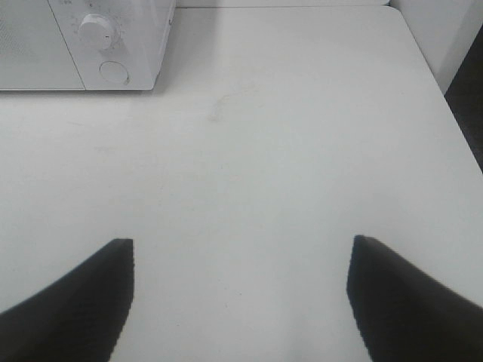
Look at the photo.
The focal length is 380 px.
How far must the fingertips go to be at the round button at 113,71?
The round button at 113,71 sits 0.406 m from the gripper's fingertips.
